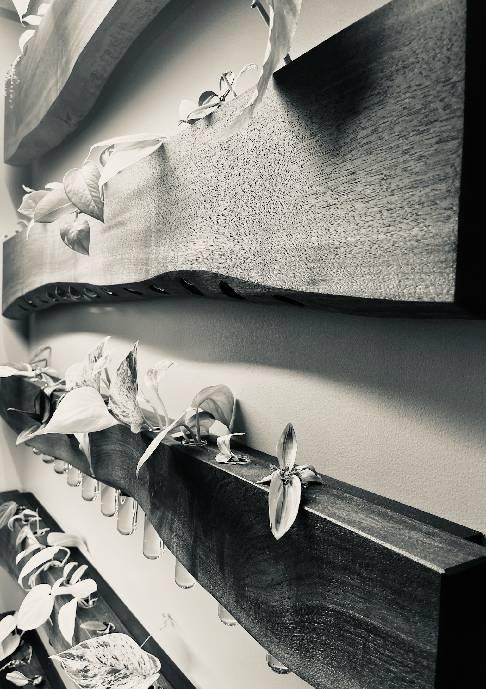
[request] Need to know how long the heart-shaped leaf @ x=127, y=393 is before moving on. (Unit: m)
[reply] 0.090 metres
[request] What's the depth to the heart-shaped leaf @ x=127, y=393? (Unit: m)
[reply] 0.649 metres
